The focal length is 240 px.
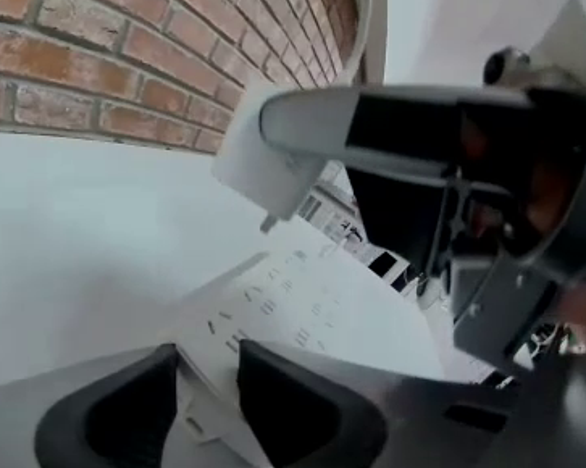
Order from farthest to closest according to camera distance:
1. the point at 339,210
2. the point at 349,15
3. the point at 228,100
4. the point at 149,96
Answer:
the point at 339,210
the point at 349,15
the point at 228,100
the point at 149,96

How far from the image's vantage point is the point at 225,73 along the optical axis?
0.44 metres

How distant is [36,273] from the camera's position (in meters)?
0.10

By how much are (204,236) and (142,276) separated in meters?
0.11

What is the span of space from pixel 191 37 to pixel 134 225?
344 mm

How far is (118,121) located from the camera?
0.29m

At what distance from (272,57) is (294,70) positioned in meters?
0.16

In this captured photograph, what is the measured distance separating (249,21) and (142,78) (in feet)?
0.90

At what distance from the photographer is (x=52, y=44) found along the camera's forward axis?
0.14 metres

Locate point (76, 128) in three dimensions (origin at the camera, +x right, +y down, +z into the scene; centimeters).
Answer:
(-29.3, -15.5, 23.3)

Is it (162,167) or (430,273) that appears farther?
(162,167)

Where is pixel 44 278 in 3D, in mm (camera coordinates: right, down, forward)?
(-157, 32, 103)

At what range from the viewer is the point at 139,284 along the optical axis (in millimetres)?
161

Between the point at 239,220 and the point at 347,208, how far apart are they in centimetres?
121.1

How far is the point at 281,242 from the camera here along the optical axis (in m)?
0.39

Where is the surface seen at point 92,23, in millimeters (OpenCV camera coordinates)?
(-219, -267, 169)

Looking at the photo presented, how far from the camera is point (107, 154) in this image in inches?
10.63

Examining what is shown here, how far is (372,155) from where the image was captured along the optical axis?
0.281 ft

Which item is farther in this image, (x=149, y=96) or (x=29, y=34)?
(x=149, y=96)

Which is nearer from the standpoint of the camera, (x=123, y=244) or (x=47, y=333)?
(x=47, y=333)

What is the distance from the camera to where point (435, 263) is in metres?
0.14

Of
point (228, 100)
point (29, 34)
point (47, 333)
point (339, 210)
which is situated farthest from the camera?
point (339, 210)

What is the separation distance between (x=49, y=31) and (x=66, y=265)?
27.7 cm
